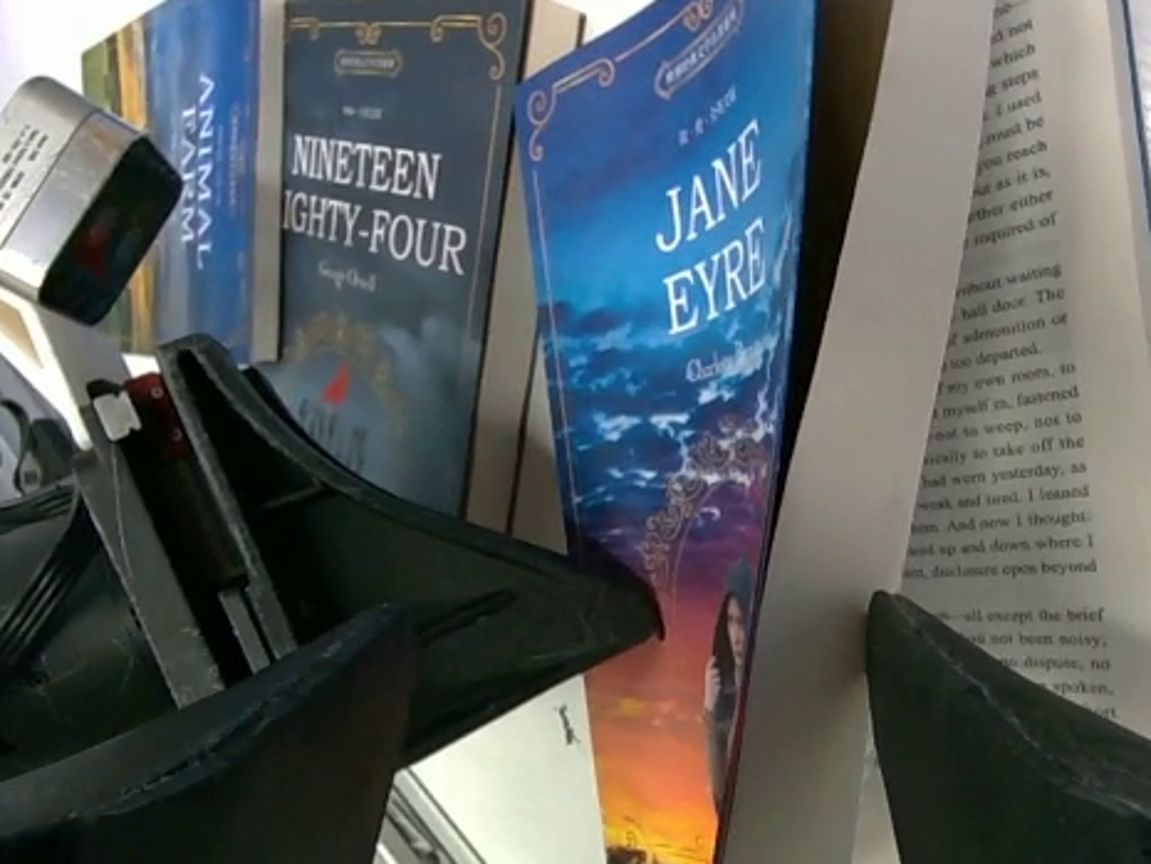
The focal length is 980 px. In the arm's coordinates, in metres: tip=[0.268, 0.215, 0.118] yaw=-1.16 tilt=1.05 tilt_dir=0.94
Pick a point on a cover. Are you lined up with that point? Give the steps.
Cover: at (662, 134)
Going straight down, the gripper lands at: (921, 569)
Error right in the picture ≈ -0.040 m
Error up in the picture ≈ 0.096 m
Picture right, in the arm's axes = (cos(yaw), sin(yaw)) = (cos(-1.16), sin(-1.16)) = (0.399, -0.917)
Picture up, in the arm's axes = (-sin(yaw), cos(yaw)) = (0.917, 0.399)
Move = error right × picture right + error up × picture up = -0.040 × (0.399, -0.917) + 0.096 × (0.917, 0.399) = (0.072, 0.075) m
New position = tip + move = (0.268, 0.215) + (0.072, 0.075) = (0.340, 0.290) m
Distance to move = √(0.072² + 0.075²) = 0.104 m
Lined up (within 0.02 m)? 0.104 ≥ 0.02, so no
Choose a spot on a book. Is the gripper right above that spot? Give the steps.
Book: at (189, 73)
Going straight down, the gripper lands at: (921, 569)
Error right in the picture ≈ -0.289 m
Error up in the picture ≈ 0.180 m
Picture right, in the arm's axes = (cos(yaw), sin(yaw)) = (cos(-1.16), sin(-1.16)) = (0.399, -0.917)
Picture up, in the arm's axes = (-sin(yaw), cos(yaw)) = (0.917, 0.399)
Move = error right × picture right + error up × picture up = -0.289 × (0.399, -0.917) + 0.180 × (0.917, 0.399) = (0.050, 0.337) m
New position = tip + move = (0.268, 0.215) + (0.050, 0.337) = (0.318, 0.552) m
Distance to move = √(0.050² + 0.337²) = 0.341 m
Lined up (within 0.02 m)? 0.341 ≥ 0.02, so no
